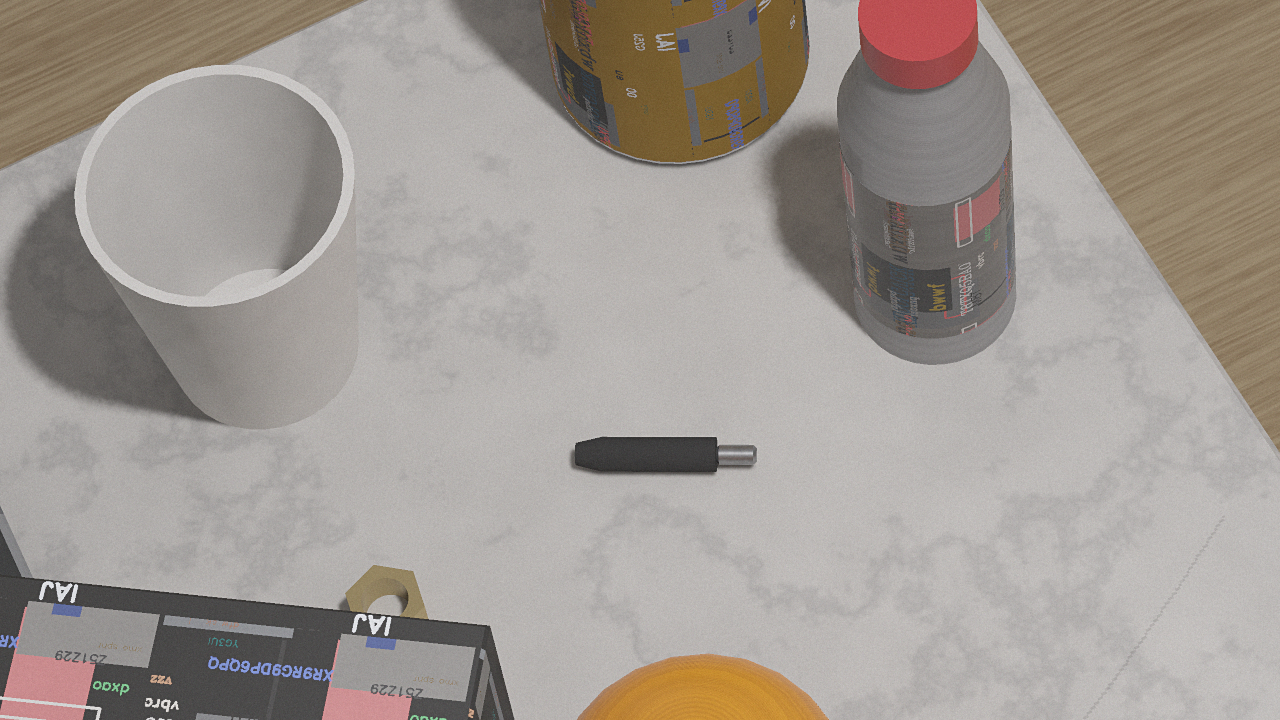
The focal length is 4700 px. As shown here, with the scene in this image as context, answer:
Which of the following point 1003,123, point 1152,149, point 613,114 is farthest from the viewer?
point 1152,149

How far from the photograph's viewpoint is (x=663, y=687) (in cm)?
117.8

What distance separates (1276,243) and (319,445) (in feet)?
2.58

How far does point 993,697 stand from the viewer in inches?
48.96

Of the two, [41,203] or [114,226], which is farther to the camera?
[41,203]

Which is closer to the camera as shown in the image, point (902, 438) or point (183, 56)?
point (902, 438)

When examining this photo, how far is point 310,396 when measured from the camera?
4.238ft

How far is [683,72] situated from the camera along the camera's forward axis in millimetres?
1287

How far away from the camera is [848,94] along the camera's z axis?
1210 mm

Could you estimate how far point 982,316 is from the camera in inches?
50.32

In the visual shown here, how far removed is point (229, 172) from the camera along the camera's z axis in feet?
4.22

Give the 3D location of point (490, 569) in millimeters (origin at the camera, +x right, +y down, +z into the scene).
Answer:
(-41, 57, 1275)

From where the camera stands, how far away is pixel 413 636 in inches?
36.78

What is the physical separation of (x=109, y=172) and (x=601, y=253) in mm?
147

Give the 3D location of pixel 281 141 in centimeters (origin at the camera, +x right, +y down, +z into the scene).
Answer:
(-9.7, -5.9, 127.3)

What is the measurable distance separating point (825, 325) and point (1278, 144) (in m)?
0.75

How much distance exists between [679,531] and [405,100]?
163 mm
